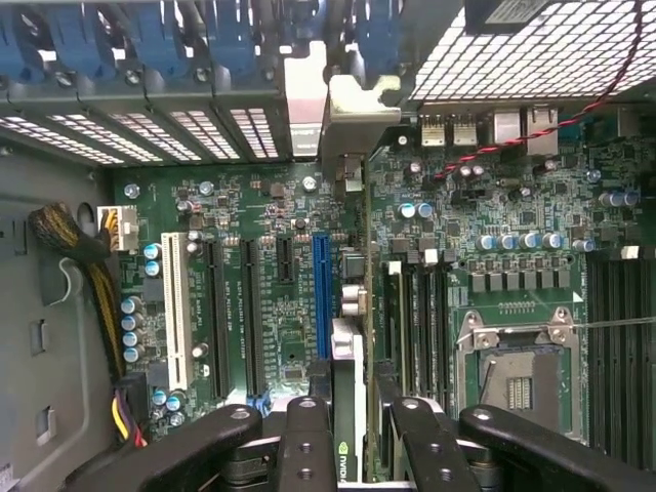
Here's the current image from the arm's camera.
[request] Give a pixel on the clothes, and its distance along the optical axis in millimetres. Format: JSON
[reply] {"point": null, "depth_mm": null}
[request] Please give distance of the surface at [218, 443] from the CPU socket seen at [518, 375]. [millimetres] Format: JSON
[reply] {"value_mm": 208}
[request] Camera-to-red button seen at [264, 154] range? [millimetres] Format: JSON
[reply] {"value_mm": null}
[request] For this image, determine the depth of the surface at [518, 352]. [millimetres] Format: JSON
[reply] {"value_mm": 241}
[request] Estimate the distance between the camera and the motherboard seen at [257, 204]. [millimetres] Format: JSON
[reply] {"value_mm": 234}
